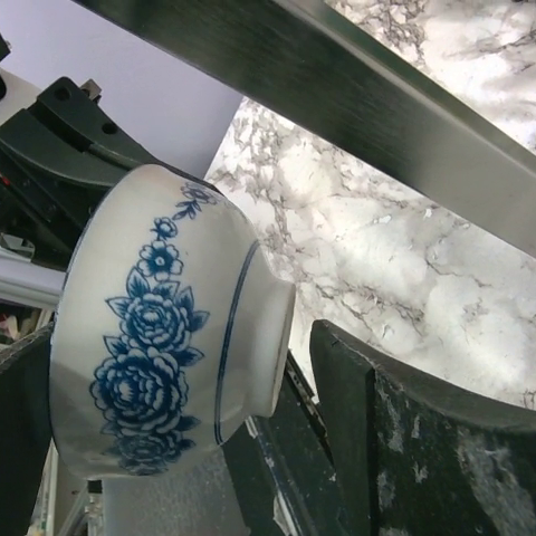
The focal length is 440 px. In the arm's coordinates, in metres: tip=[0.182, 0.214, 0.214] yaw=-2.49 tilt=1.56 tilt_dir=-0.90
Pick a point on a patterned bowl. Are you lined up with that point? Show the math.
Patterned bowl: pixel (173, 317)
Spot straight below the gripper: (531, 425)
Offset right in the picture ≈ 0.022 m (measured in the arm's xy plane; from this camera angle, the point appears left of the landing spot)
Offset up in the picture ≈ -0.013 m (measured in the arm's xy plane; from this camera angle, the point appears above the landing spot)
Picture right, in the arm's axes = (cos(yaw), sin(yaw)) = (cos(-2.49), sin(-2.49)) = (-0.795, -0.606)
Picture up, in the arm's axes = (-sin(yaw), cos(yaw)) = (0.606, -0.795)
Move = offset right * picture right + offset up * picture up = 0.022 * (-0.795, -0.606) + (-0.013) * (0.606, -0.795) = (-0.025, -0.003) m
New position = tip + move = (0.182, 0.214) + (-0.025, -0.003) = (0.157, 0.211) m
Distance to move = sqrt((-0.025)^2 + (-0.003)^2) = 0.025 m
Lined up (within 0.02 m)? 0.025 >= 0.02, so no
